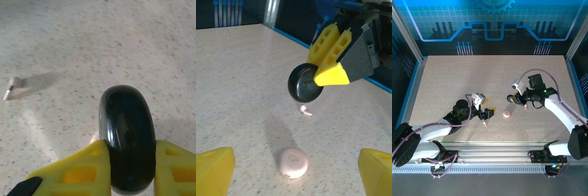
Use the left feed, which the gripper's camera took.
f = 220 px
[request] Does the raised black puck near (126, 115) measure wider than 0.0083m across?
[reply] Yes.
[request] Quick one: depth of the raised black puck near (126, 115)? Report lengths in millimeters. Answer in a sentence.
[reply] From where the picture was taken, the raised black puck near (126, 115) is about 87mm away.
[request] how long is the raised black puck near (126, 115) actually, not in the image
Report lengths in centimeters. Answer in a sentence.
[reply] In the real world, the longest dimension of the raised black puck near (126, 115) is about 4.5cm.
